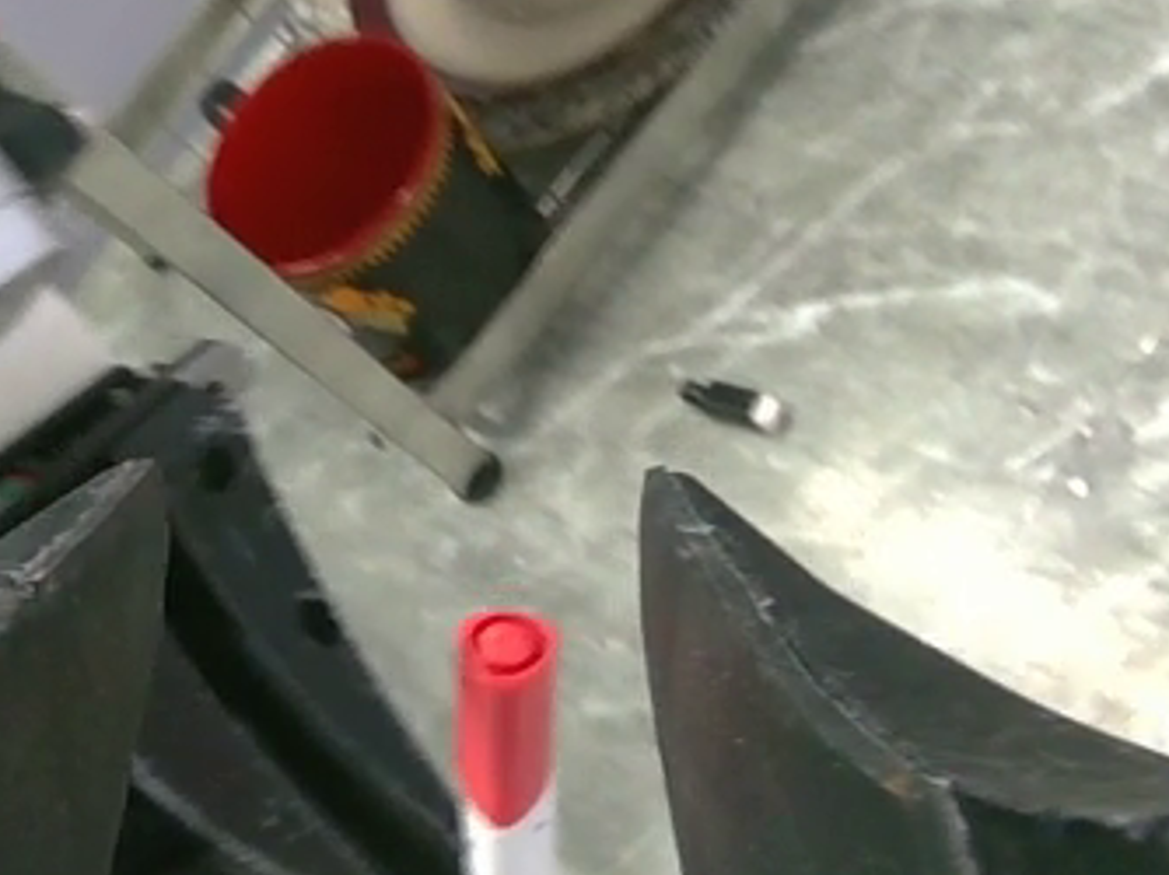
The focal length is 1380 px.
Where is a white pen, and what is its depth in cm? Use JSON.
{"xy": [505, 652], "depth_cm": 16.5}
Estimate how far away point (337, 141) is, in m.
0.557
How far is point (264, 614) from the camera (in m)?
0.225
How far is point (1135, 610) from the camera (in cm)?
42.9
